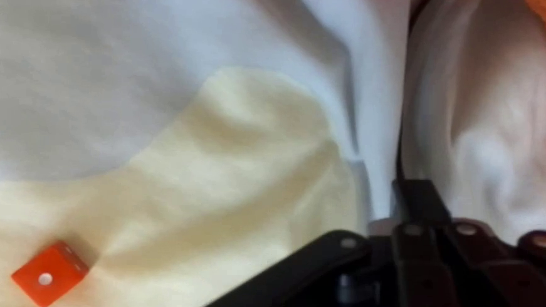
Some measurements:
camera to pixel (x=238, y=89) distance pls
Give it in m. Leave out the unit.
0.175
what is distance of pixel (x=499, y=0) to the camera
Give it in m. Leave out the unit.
0.180
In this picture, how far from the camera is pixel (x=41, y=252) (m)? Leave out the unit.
0.168
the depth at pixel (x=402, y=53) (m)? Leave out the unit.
0.177
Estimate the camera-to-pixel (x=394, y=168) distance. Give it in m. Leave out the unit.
0.184
